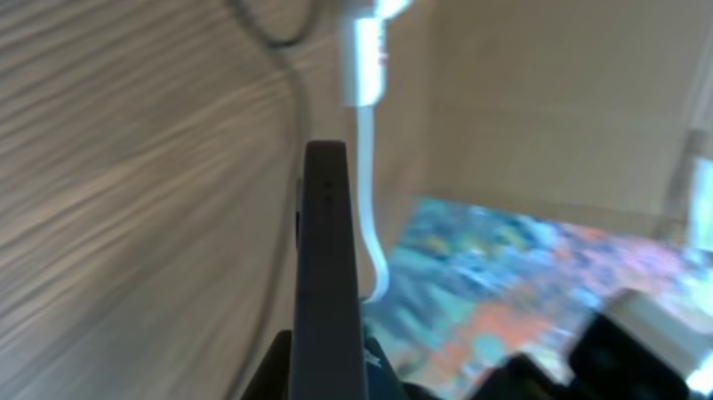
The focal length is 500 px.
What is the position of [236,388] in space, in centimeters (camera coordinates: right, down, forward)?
(-10.8, 16.9, 45.0)

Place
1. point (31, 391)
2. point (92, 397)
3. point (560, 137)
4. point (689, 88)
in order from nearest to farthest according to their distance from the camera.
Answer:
point (31, 391) < point (92, 397) < point (689, 88) < point (560, 137)

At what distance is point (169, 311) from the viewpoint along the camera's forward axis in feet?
1.116

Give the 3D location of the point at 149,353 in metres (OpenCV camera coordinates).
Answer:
(-0.137, 0.101, 0.327)

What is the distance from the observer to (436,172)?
102.7 cm

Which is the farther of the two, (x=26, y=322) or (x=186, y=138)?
(x=186, y=138)

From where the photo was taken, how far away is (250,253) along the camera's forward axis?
0.429 metres

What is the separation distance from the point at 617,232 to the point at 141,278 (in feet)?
2.934

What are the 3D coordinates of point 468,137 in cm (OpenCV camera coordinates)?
(21.3, -12.1, 96.3)

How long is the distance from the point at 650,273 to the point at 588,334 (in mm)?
905

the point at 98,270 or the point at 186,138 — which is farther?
the point at 186,138

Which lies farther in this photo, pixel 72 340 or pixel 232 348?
pixel 232 348

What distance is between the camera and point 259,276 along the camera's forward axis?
45.1 centimetres

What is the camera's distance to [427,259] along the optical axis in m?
1.158

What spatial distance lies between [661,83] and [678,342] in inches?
29.39

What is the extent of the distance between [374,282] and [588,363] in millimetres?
564

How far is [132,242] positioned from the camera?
29.5 cm

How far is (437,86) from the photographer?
0.933 meters

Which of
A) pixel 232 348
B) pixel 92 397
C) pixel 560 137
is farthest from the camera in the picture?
pixel 560 137

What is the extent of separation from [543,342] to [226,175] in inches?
39.74

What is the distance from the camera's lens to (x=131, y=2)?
259 mm

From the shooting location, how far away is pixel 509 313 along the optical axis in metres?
1.158

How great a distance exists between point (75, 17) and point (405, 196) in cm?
71.3
